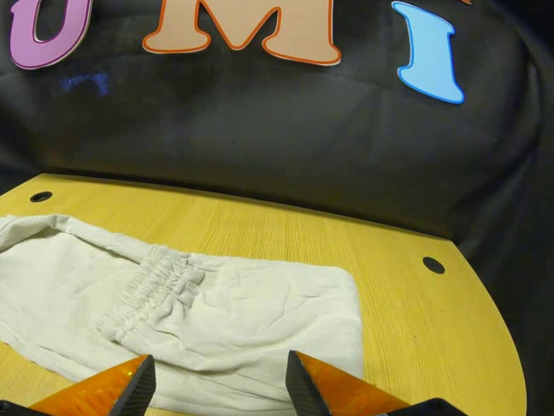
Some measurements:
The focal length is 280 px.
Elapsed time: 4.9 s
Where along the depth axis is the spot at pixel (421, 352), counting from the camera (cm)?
About 28.4 cm.
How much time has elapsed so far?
The elapsed time is 4.9 s.
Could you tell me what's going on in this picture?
A pale piece of clothing with a gathered section lies on a yellowish wooden table in front of a black backdrop with colorful letters, while a gripper with orange-and-black fingers reaches in from the bottom.
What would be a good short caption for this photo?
Pale garment laid out on a table before a robot gripper.
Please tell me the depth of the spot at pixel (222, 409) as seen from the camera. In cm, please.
About 17.3 cm.
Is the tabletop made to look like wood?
Yes, the tabletop has a wood-grain look.
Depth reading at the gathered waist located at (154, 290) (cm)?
About 24.5 cm.
